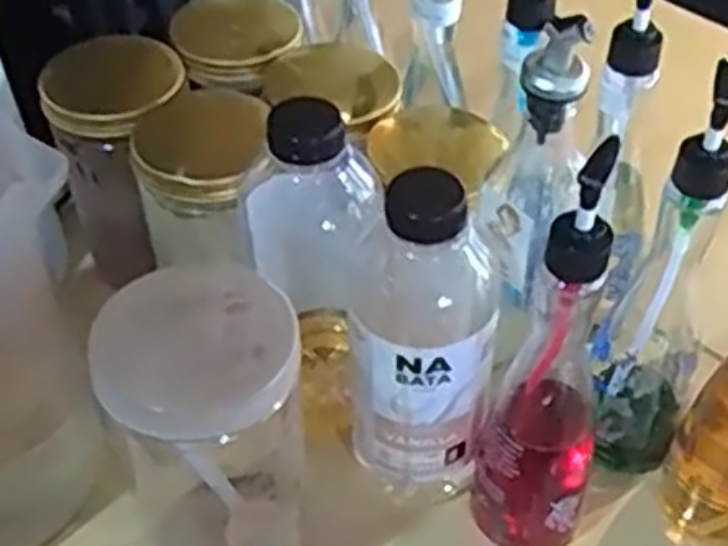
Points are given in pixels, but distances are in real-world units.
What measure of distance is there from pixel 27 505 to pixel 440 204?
0.322 metres

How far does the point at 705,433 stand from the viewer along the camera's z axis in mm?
553

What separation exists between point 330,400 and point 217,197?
167 mm

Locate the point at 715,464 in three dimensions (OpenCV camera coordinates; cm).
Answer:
(20.2, 11.1, 55.7)

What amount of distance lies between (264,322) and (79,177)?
26.3cm

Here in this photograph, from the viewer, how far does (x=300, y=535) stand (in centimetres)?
59.3

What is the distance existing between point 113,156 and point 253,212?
128mm

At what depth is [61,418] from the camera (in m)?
0.630

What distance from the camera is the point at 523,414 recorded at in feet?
1.836

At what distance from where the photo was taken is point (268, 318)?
0.459 m

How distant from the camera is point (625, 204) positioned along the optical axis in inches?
24.86

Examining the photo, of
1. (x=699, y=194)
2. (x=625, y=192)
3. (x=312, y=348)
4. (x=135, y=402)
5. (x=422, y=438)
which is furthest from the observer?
(x=312, y=348)

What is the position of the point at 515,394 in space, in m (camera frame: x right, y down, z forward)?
(0.085, 0.068, 0.554)

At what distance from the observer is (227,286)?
18.53 inches

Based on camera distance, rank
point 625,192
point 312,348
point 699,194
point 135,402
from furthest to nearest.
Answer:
1. point 312,348
2. point 625,192
3. point 699,194
4. point 135,402

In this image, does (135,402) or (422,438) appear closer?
(135,402)

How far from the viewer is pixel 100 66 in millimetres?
663

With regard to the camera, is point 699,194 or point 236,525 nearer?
point 699,194

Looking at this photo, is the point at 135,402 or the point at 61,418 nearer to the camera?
the point at 135,402

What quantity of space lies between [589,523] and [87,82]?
42.3cm

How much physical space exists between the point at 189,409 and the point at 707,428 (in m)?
0.298

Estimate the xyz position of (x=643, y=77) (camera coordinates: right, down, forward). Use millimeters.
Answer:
(163, -114, 569)

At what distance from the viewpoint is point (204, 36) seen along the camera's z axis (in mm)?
705
